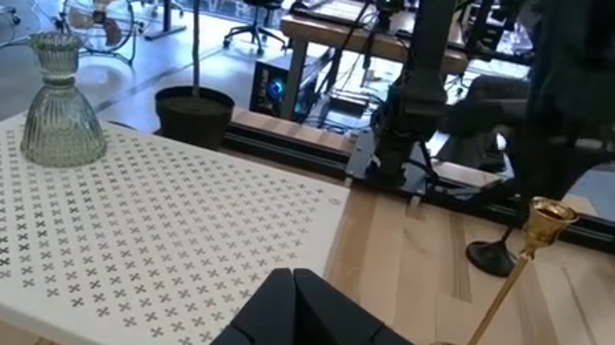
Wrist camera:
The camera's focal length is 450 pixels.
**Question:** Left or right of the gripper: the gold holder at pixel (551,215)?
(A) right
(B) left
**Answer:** (A) right

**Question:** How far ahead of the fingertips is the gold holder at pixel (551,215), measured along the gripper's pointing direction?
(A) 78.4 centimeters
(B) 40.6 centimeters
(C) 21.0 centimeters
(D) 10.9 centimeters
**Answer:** (C) 21.0 centimeters

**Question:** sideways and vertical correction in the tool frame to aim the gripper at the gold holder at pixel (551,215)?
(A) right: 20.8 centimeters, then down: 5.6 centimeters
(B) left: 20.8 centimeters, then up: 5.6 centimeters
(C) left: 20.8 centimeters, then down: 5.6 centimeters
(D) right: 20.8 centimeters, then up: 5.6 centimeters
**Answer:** (A) right: 20.8 centimeters, then down: 5.6 centimeters

